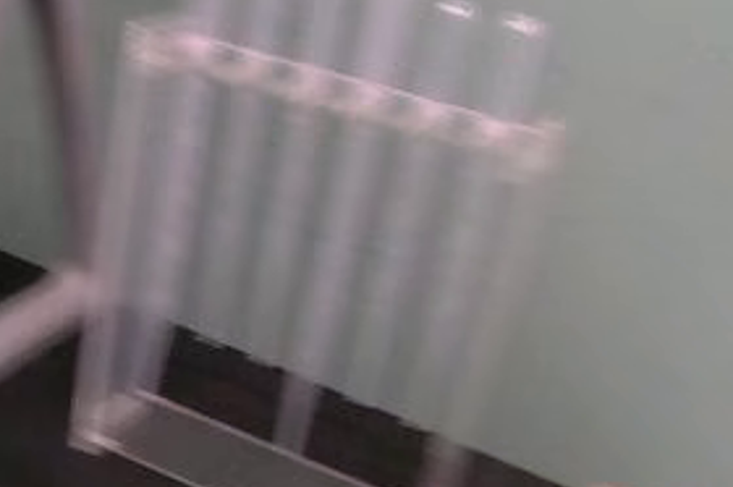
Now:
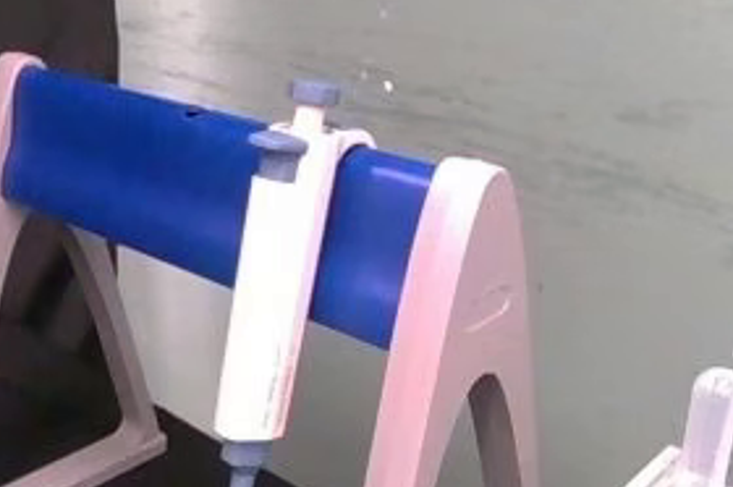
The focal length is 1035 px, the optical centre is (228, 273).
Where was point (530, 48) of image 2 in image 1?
out of view
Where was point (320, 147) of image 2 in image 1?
out of view
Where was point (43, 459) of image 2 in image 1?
out of view
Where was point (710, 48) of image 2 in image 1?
out of view
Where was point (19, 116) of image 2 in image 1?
out of view
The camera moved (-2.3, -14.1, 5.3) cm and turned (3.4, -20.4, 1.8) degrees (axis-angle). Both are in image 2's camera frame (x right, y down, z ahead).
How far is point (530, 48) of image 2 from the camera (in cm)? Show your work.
In image 1: out of view, so can't triangulate
Estimated depth ~ 77.2 cm
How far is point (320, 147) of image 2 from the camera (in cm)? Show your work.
In image 1: out of view, so can't triangulate
Estimated depth ~ 37.4 cm
